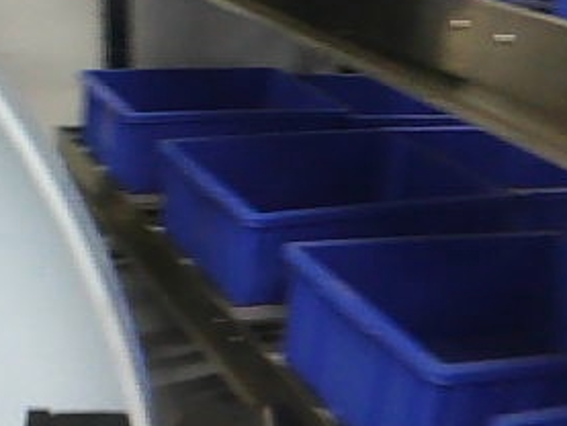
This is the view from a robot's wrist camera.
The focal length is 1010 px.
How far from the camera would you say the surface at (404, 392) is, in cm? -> 119.0cm.
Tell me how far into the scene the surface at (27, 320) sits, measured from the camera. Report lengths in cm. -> 14.1cm.
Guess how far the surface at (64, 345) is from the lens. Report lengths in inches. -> 5.5in.
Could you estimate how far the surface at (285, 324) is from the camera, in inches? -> 56.7in.
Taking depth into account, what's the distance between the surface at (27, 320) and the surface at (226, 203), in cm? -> 146.5cm.
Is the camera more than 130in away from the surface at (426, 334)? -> No.
